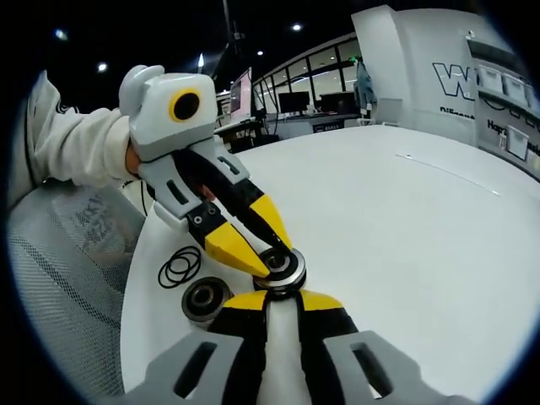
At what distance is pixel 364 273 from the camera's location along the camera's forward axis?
12.3 centimetres

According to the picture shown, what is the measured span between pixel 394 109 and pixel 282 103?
1.63 m

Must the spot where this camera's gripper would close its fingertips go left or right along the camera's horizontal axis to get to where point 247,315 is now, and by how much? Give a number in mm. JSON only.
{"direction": "left", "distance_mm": 20}

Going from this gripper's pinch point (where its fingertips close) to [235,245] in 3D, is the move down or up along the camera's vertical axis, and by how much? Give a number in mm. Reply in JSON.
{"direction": "up", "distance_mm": 37}

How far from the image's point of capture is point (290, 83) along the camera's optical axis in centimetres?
405.5

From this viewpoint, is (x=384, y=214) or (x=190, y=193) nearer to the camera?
(x=190, y=193)

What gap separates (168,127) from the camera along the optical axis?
103mm

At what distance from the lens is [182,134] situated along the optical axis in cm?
12.0

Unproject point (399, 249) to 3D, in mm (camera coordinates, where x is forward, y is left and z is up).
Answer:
(134, -111, -39)

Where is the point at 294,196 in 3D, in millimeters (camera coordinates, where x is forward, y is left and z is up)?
(256, -23, 16)

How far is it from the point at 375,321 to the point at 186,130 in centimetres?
19.6

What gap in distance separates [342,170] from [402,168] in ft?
0.42

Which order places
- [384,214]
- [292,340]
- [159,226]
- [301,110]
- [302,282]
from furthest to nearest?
[301,110] > [159,226] > [384,214] > [302,282] > [292,340]

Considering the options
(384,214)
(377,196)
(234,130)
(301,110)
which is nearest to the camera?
(384,214)

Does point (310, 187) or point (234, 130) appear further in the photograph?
point (234, 130)

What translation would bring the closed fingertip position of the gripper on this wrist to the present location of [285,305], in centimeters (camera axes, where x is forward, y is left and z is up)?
(-1.3, -0.1, -0.8)

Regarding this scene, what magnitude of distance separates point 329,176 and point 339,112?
239.6cm

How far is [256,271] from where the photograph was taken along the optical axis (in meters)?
0.11

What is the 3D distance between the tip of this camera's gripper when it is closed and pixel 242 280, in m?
0.04

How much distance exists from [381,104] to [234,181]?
2.45 meters

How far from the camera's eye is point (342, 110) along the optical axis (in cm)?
213.7

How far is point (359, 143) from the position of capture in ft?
1.59

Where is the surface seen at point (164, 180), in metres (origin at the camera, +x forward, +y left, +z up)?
(0.116, 0.087, 0.021)

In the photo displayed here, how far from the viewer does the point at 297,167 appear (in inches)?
14.42

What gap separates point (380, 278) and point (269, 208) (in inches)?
4.16

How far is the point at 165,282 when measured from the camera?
0.481 ft

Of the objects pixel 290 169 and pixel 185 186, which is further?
pixel 290 169
